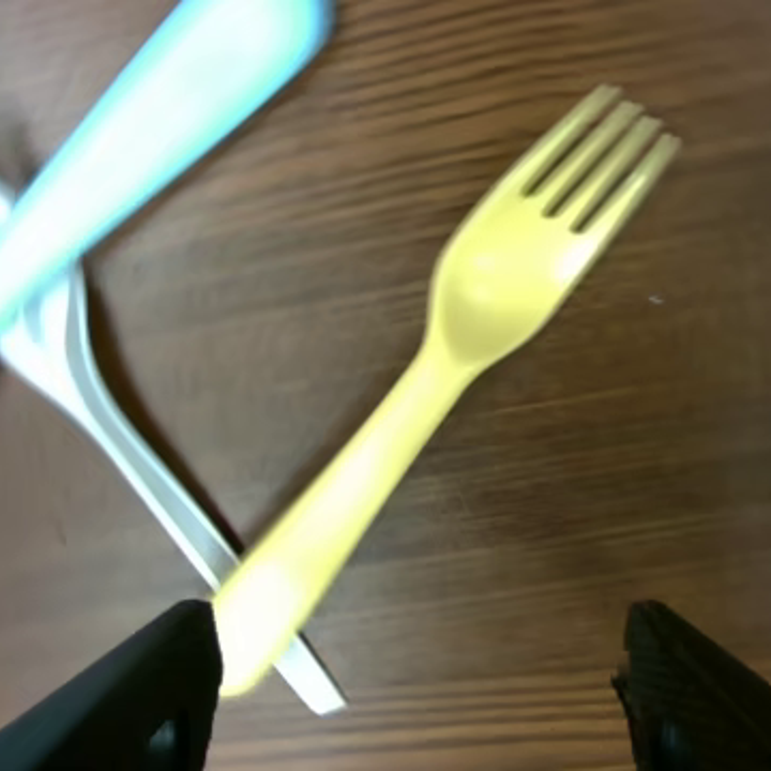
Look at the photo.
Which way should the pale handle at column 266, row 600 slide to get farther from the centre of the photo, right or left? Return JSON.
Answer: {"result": "left"}
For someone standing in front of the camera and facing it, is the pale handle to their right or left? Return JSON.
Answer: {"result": "right"}
